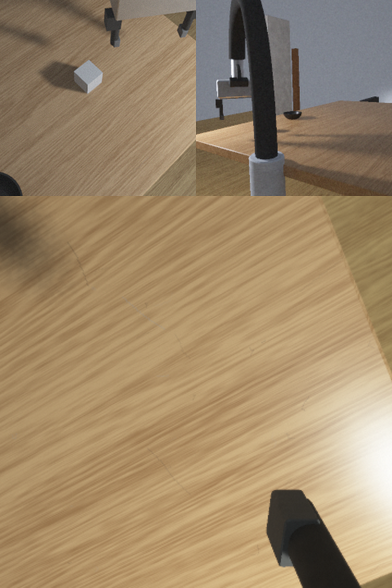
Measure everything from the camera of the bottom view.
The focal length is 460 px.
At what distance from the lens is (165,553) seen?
0.839 ft

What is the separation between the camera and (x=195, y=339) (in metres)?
0.20

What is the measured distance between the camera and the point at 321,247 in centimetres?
19.3

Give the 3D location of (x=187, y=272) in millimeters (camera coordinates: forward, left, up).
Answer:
(190, 4, 49)

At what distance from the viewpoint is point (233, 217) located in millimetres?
183

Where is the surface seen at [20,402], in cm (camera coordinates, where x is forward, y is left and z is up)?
(20.5, 8.1, -0.5)

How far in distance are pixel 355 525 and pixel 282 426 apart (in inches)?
3.13

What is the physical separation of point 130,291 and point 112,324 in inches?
0.65

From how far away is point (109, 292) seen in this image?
18.9 centimetres

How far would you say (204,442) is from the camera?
0.23 metres

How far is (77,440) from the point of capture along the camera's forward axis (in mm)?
218

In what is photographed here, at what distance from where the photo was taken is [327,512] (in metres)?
0.26

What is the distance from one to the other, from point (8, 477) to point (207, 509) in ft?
0.34

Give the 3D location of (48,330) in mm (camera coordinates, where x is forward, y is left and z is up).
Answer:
(193, 63, 26)

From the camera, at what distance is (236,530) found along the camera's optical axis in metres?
0.25
